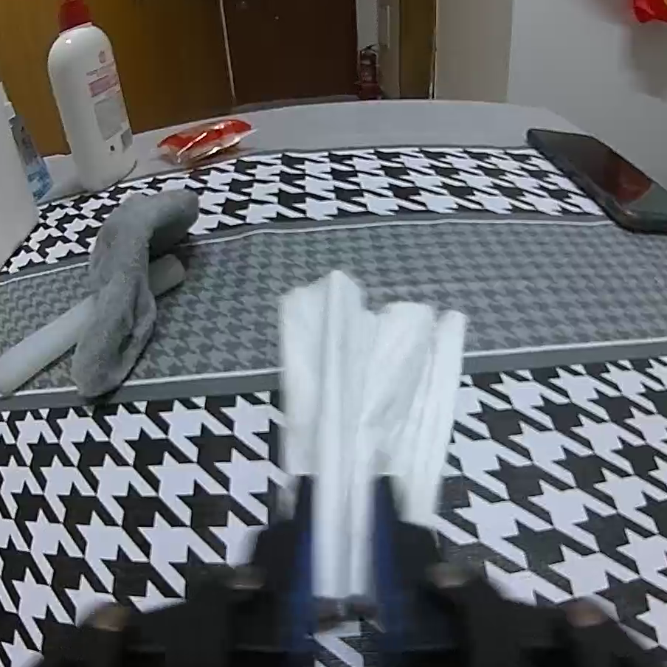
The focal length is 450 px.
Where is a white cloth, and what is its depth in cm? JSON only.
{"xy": [369, 384], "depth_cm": 14.6}
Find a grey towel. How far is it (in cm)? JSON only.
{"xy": [143, 228], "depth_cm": 16.8}
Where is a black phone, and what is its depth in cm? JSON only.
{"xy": [639, 204], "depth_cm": 24.0}
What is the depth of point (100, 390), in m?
0.16
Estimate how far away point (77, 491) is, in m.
0.14
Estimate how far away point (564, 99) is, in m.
1.04
